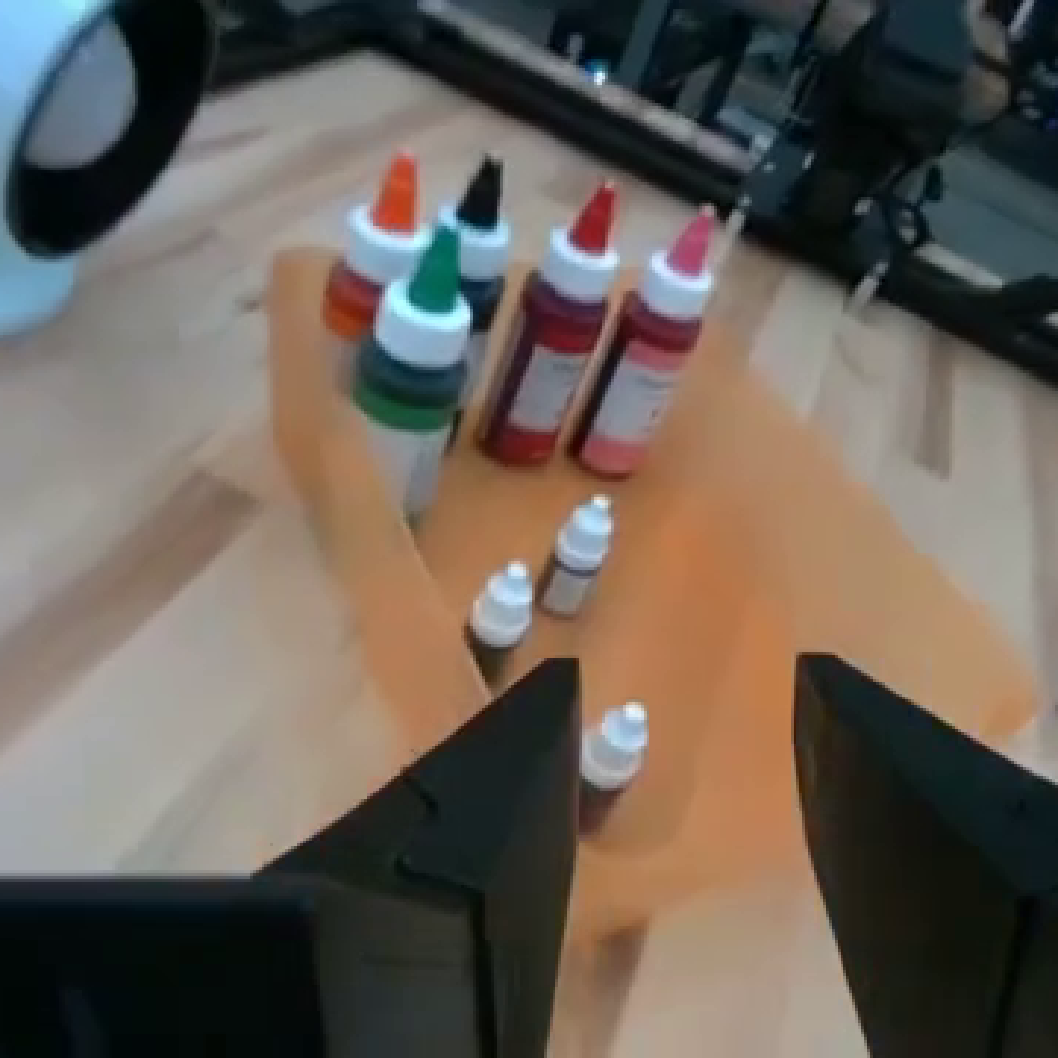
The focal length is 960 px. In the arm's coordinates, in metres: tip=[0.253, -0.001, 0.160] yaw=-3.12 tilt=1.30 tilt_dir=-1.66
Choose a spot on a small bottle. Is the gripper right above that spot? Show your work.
Small bottle: at (586, 533)
Spot straight below the gripper: below the picture
Gap right in the picture ≈ 0.026 m
Gap up in the picture ≈ 0.193 m
Picture right, in the arm's axes = (cos(yaw), sin(yaw)) = (cos(-3.12), sin(-3.12)) = (-1.000, -0.022)
Picture up, in the arm's axes = (-sin(yaw), cos(yaw)) = (0.022, -1.000)
Move = gap right × picture right + gap up × picture up = 0.026 × (-1.000, -0.022) + 0.193 × (0.022, -1.000) = (-0.022, -0.194) m
Goal = tip + move = (0.253, -0.001) + (-0.022, -0.194) = (0.231, -0.195) m
Distance to move = √((-0.022)² + (-0.194)²) = 0.195 m
Lined up (within 0.02 m)? 0.195 ≥ 0.02, so no
